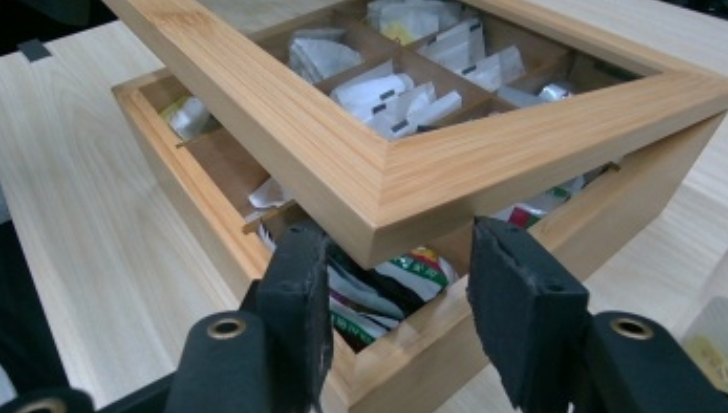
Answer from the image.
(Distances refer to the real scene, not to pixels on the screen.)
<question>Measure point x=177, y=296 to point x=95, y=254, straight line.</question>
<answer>It comes to 6.6 centimeters.</answer>
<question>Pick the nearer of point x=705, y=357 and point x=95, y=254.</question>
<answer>The closer one is point x=705, y=357.</answer>
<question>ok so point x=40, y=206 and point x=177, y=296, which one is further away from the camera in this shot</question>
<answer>Point x=40, y=206 is more distant.</answer>
